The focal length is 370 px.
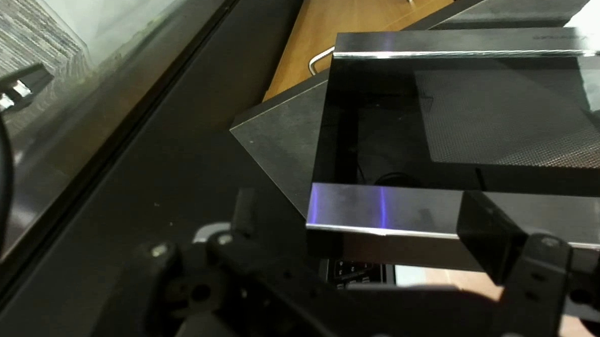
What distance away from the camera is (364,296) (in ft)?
0.299

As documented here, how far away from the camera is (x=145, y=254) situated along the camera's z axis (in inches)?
4.05

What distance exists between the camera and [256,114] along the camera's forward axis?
0.570 metres

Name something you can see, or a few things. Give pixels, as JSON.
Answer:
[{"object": "keypad", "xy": [355, 272]}]

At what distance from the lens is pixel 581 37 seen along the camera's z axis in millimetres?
373

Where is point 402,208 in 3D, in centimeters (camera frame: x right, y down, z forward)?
(6.1, 2.4, 22.2)

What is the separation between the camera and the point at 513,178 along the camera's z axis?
0.235 metres

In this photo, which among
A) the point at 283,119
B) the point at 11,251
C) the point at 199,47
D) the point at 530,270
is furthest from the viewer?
the point at 199,47

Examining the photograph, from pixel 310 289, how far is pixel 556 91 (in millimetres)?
320

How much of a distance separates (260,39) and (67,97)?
1.735 feet

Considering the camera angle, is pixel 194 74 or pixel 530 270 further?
pixel 194 74

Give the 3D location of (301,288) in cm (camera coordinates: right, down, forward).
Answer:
(0.0, 2.8, 8.6)

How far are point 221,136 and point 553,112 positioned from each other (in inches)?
16.65

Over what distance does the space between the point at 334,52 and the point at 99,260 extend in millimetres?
310

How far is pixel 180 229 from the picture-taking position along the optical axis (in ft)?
1.418

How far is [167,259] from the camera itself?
101mm

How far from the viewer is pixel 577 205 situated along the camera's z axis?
0.693 ft

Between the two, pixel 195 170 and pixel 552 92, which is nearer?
pixel 552 92
